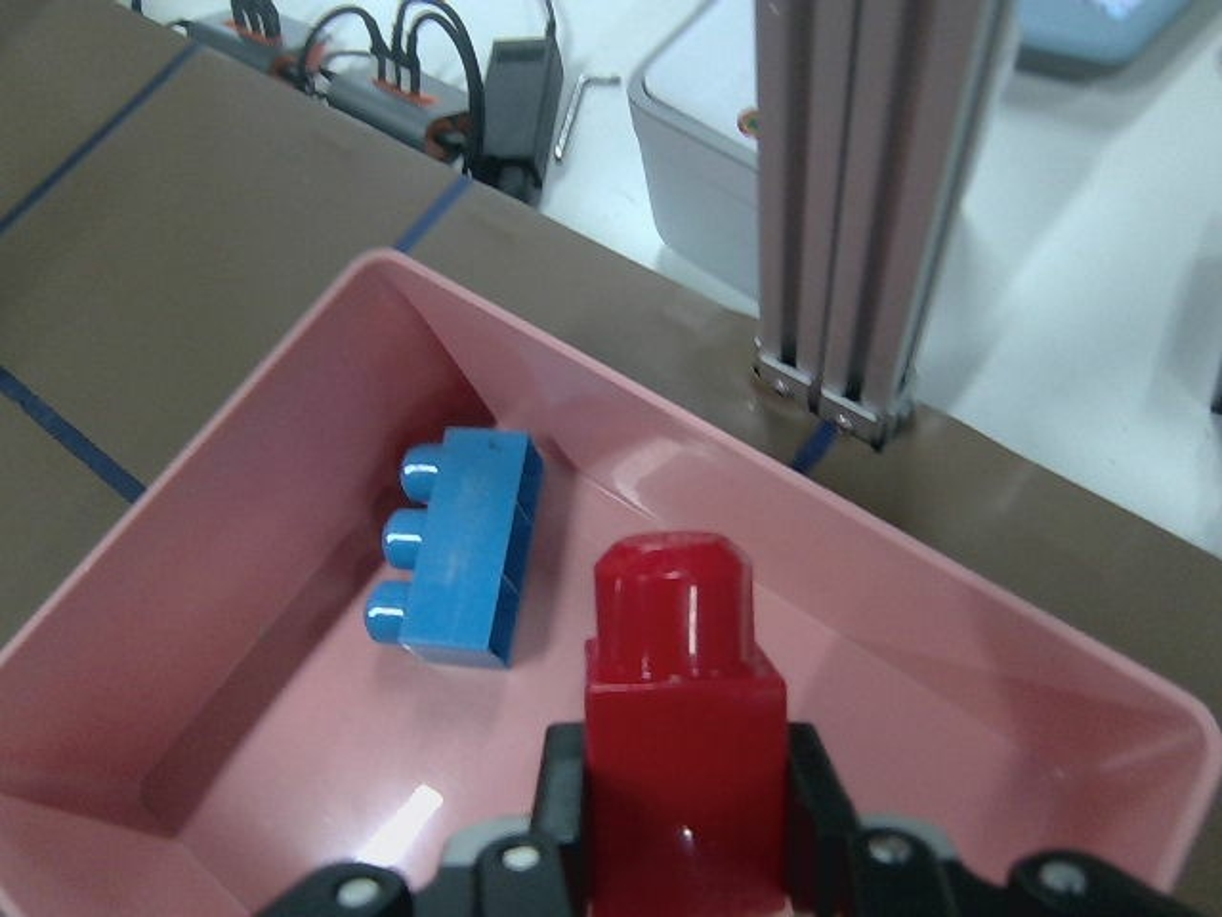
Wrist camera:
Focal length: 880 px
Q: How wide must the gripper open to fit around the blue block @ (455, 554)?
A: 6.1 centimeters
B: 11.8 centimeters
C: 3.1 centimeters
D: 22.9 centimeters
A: A
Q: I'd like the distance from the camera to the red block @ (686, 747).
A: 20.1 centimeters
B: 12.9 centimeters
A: B
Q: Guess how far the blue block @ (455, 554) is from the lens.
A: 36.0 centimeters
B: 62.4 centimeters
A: A
